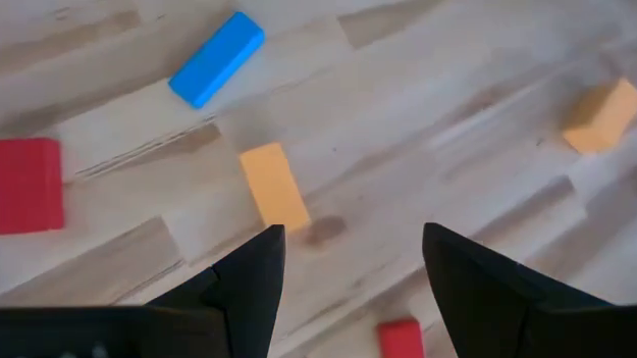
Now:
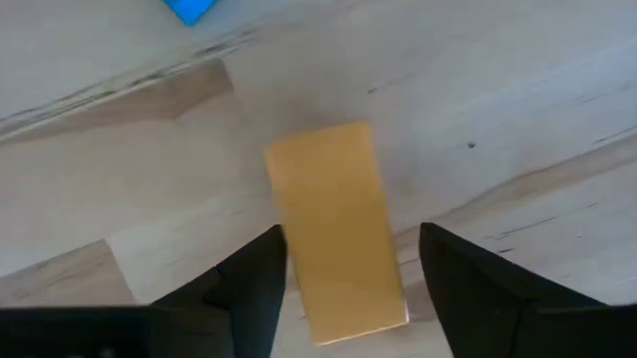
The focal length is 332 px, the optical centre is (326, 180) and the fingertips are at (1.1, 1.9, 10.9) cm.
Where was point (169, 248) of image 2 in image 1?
[193, 216]
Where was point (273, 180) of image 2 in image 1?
[245, 169]
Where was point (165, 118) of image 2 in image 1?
[188, 153]
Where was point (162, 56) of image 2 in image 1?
[184, 124]
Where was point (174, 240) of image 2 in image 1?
[195, 211]
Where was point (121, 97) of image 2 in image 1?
[165, 145]
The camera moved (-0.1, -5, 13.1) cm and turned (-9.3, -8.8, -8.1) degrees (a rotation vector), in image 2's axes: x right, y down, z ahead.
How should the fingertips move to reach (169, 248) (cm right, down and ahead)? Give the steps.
Match in image 1: (193, 216)
Lens distortion: small
Without the rotation = (193, 216) rotated by (9.3, 8.8, 8.1) degrees = (249, 147)
Parallax in y = 147 - 248 = -101 px
Pixels from centre = 147 - 180 = -33 px
Depth = (focal length · move down - pixels from centre · move ahead) / parallax = (332 · (-5) - (-33) · 13.1) / (-101) = (-1660 - (-432.3)) / (-101) = -1227.7 / (-101) = 12.2 cm
Right of the camera = (x - centre x) · depth / focal length = (169 - 326) · 12.2 / 332 = -5.8 cm
Down from the camera = (y - centre y) · depth / focal length = (248 - 180) · 12.2 / 332 = 2.5 cm
From the fingertips = (right, down, depth) - fingertips = (-5.8, 2.5, 12.2) - (1.1, 1.9, 10.9) = (-6.9, 0.6, 1.3) cm
Between the fingers? no
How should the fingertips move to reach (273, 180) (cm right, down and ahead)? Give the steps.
Match in image 1: (245, 169)
Lens distortion: small
Without the rotation = (245, 169) rotated by (9.3, 8.8, 8.1) degrees = (302, 108)
Parallax in y = 108 - 180 = -72 px
Pixels from centre = 108 - 180 = -72 px
Depth = (focal length · move down - pixels from centre · move ahead) / parallax = (332 · (-5) - (-72) · 13.1) / (-72) = (-1660 - (-943.2)) / (-72) = -716.8 / (-72) = 10.0 cm
Right of the camera = (x - centre x) · depth / focal length = (273 - 326) · 10.0 / 332 = -1.6 cm
Down from the camera = (y - centre y) · depth / focal length = (180 - 180) · 10.0 / 332 = 0.0 cm
From the fingertips = (right, down, depth) - fingertips = (-1.6, 0.0, 10.0) - (1.1, 1.9, 10.9) = (-2.7, -1.9, -0.9) cm
Between the fingers? no
